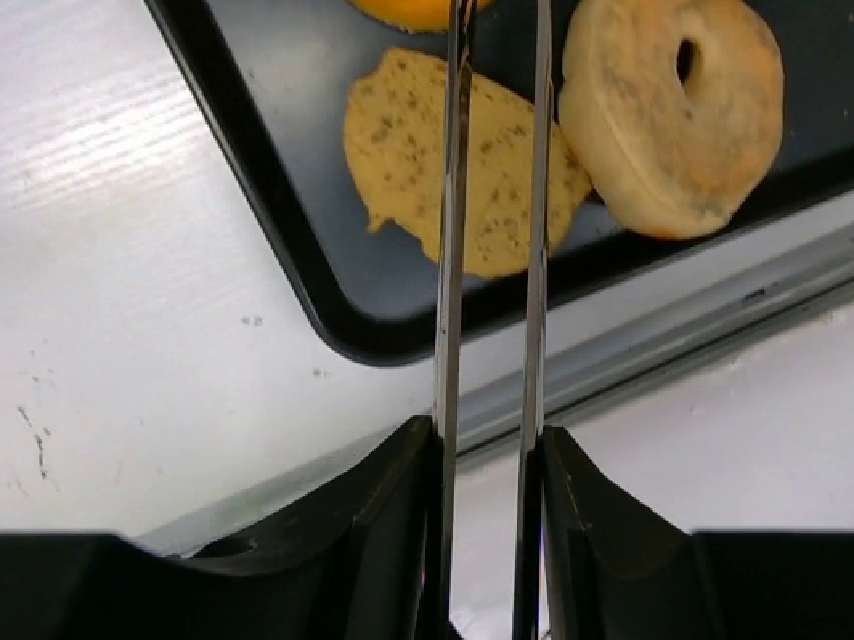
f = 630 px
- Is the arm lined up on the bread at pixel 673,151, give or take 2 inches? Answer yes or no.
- no
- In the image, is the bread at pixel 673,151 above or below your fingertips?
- above
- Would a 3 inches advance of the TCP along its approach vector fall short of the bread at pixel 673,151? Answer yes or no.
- yes
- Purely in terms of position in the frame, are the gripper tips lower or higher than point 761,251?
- lower
